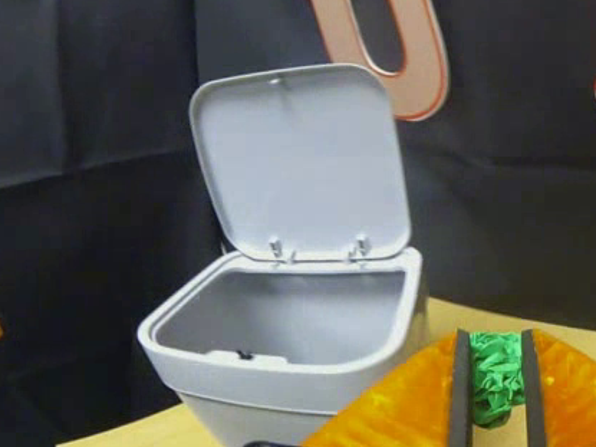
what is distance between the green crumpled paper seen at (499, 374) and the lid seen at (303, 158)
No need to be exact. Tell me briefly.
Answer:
That's roughly 31 centimeters.
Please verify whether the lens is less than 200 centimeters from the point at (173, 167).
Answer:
Yes
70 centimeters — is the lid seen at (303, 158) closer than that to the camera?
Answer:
Yes
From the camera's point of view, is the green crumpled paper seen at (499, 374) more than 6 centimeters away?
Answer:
Yes
